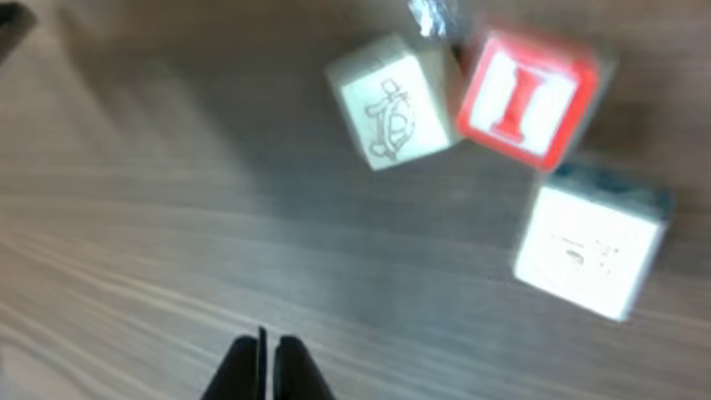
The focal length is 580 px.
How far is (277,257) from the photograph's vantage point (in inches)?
10.45

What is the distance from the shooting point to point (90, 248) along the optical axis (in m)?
0.341

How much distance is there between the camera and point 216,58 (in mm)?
247

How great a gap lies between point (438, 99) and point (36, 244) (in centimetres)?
32.0

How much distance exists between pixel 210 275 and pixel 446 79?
16.7 centimetres

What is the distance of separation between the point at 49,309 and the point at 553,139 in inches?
14.34

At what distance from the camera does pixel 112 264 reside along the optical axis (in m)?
0.335

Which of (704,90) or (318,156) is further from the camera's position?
(318,156)

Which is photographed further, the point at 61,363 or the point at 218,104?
the point at 61,363

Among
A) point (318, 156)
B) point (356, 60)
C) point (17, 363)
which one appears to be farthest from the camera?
point (17, 363)

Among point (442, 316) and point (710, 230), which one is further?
point (442, 316)

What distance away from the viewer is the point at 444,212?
0.711 feet

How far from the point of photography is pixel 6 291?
0.419m

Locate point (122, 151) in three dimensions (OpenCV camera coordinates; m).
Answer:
(-0.126, -0.026, 0.299)

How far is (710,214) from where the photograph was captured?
17.7cm

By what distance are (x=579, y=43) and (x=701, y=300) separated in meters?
0.082

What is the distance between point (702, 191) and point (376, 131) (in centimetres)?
9.1

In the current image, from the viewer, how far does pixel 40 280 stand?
387 millimetres

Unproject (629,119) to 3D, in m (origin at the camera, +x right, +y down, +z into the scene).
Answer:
(0.078, -0.024, 0.178)

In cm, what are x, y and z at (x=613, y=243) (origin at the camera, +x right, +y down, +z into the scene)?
(6.5, 1.1, 16.2)

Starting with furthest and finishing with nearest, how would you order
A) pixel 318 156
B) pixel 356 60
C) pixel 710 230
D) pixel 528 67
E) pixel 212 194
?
1. pixel 212 194
2. pixel 318 156
3. pixel 356 60
4. pixel 710 230
5. pixel 528 67

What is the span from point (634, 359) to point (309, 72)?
0.146 meters

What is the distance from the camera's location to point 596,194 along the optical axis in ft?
0.540
